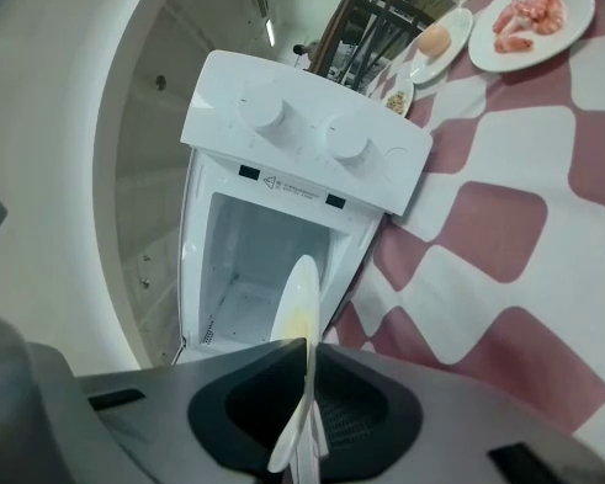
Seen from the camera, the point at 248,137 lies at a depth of 15 cm.
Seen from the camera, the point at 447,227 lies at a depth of 14 cm.
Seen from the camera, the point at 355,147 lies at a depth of 15 cm.
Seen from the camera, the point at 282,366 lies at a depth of 8 cm.
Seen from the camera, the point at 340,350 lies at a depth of 9 cm.
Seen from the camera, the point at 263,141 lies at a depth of 16 cm.
